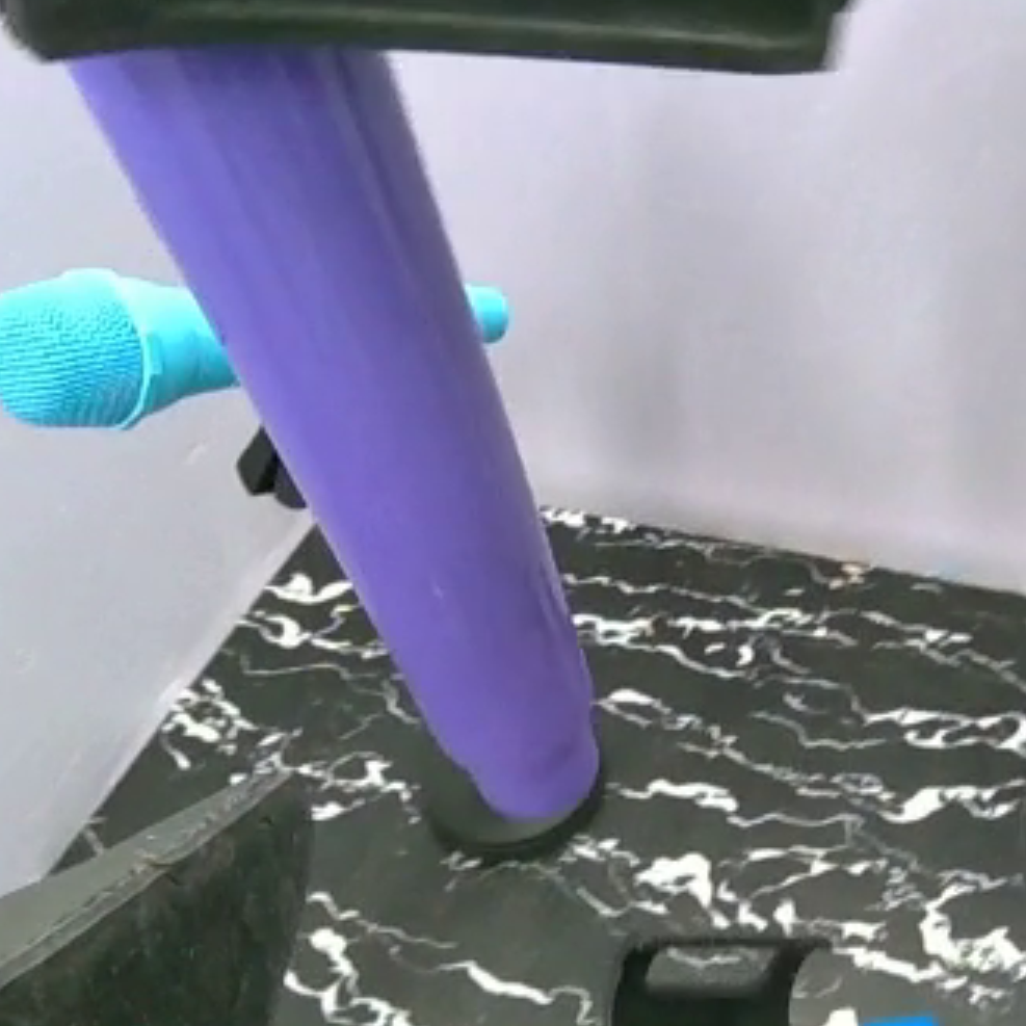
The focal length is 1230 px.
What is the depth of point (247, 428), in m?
0.816
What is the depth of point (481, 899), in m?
0.671
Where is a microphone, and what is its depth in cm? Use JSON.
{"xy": [88, 350], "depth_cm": 35.9}
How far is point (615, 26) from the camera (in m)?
0.125
